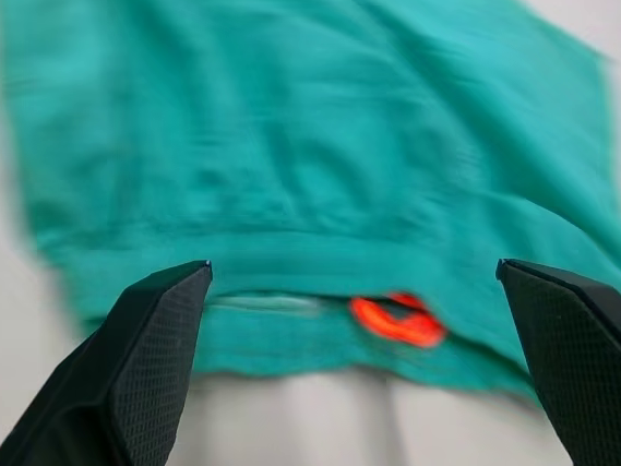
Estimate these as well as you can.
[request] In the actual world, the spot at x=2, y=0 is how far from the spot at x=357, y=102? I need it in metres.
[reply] It comes to 0.154 m.
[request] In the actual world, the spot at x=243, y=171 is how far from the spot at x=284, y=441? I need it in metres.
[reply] It comes to 0.101 m.
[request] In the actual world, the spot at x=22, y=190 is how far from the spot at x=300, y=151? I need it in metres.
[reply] It comes to 0.104 m.
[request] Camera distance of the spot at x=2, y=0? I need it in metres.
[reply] 0.175 m.
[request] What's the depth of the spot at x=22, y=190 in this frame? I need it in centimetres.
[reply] Around 15.0 cm.
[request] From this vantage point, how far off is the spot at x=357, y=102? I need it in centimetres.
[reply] Looks like 20.1 cm.
